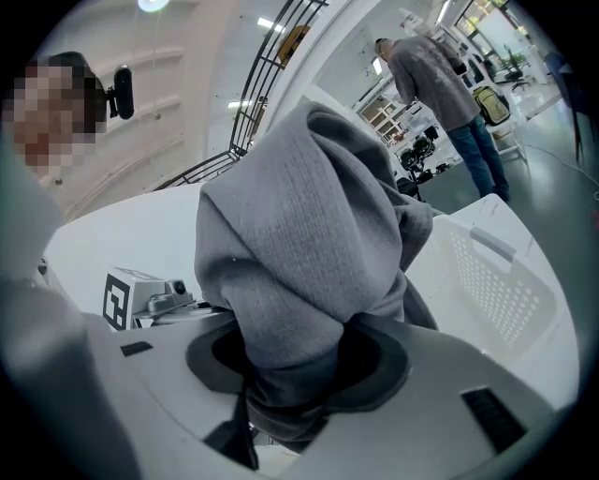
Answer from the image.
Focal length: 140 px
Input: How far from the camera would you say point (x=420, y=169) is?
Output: 1.65 m
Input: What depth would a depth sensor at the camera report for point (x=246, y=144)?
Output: 3.32 m
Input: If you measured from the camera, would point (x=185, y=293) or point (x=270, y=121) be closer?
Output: point (x=185, y=293)
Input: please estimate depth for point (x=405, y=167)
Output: 1.79 m
